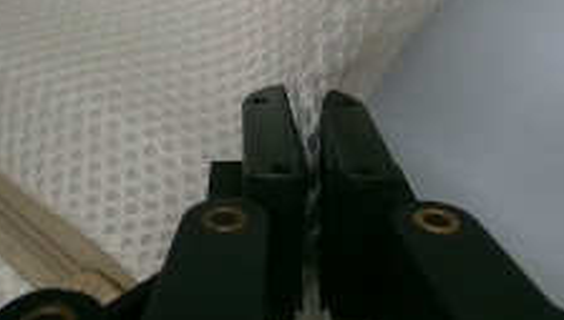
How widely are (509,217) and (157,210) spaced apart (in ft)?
0.241

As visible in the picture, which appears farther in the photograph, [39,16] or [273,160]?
[39,16]

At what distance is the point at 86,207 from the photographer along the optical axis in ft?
0.329

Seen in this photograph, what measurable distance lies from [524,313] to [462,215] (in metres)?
0.018

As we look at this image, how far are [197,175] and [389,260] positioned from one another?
0.141ft

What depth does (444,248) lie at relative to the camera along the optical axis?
0.066 m

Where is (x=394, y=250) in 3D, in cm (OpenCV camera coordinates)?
(1.4, 1.1, 7.1)

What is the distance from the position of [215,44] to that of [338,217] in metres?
0.065

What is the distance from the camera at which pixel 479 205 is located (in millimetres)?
121

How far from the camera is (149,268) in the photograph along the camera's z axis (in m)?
0.097

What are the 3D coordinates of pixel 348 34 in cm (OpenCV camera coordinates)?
(1.4, -2.6, 11.1)

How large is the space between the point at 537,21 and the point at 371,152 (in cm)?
8.1

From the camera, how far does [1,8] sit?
13.9 centimetres

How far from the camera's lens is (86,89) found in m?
0.116

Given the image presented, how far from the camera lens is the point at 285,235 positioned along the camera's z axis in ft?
0.262

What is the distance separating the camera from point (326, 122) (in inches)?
3.64

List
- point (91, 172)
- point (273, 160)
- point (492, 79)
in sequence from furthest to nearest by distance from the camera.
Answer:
point (492, 79), point (91, 172), point (273, 160)

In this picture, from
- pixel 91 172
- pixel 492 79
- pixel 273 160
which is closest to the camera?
pixel 273 160

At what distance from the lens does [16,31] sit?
0.132m

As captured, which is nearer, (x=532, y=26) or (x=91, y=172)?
(x=91, y=172)

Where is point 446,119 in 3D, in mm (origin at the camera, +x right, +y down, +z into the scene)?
(38, -10, 128)

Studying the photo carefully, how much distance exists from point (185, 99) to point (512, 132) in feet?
0.242
